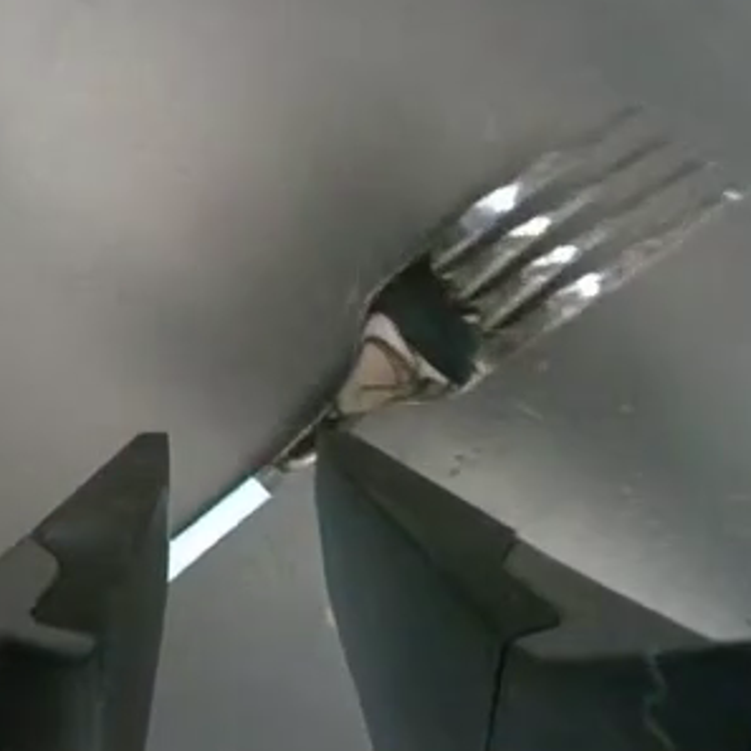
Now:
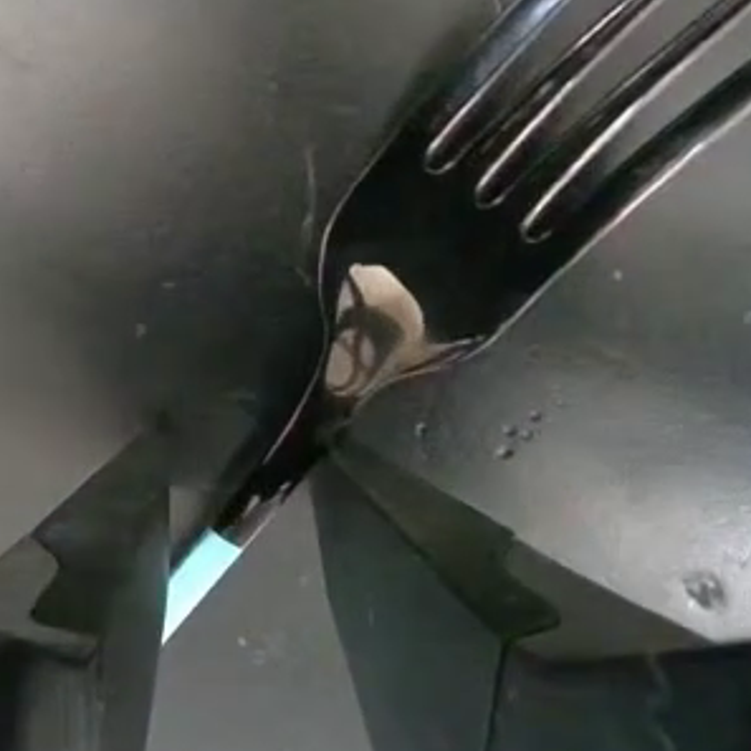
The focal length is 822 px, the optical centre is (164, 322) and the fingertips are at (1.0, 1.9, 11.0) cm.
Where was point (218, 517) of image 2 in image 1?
[262, 465]
